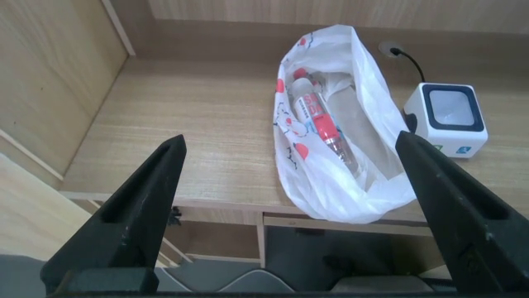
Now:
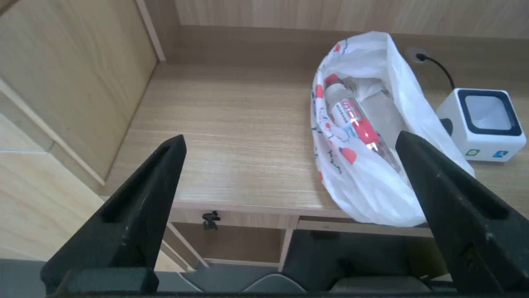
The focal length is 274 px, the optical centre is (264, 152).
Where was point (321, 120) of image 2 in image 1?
[281, 115]
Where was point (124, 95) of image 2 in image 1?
[86, 90]
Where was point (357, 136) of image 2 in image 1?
[316, 132]
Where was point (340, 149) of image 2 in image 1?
[294, 144]
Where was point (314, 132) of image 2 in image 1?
[275, 127]
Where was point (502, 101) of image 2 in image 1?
[467, 96]
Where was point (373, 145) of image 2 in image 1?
[331, 140]
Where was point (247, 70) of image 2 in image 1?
[217, 65]
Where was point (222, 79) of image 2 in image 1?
[191, 74]
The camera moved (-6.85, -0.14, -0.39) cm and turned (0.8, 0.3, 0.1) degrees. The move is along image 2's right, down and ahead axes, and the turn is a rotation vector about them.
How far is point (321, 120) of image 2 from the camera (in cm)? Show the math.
In image 1: (281, 115)
Lens distortion: small
Without the rotation = (281, 115) rotated by (-0.8, -0.3, -0.1) degrees = (279, 119)
Shift in x = 279 − 321 = -42 px
Pixels from centre = 279 − 264 = 15 px
Depth = (focal length × move right − pixels from centre × move ahead) / shift = (274 × (-6.85) − 15 × (-0.39)) / (-42) = (-1876.9 − (-5.85)) / (-42) = -1871.05 / (-42) = 44.5 cm
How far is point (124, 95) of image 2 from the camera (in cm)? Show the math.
In image 1: (86, 90)
Lens distortion: small
Without the rotation = (86, 90) rotated by (-0.8, -0.3, -0.1) degrees = (84, 94)
Shift in x = 84 − 124 = -40 px
Pixels from centre = 84 − 264 = -180 px
Depth = (focal length × move right − pixels from centre × move ahead) / shift = (274 × (-6.85) − (-180) × (-0.39)) / (-40) = (-1876.9 − 70.2) / (-40) = -1947.1 / (-40) = 48.7 cm
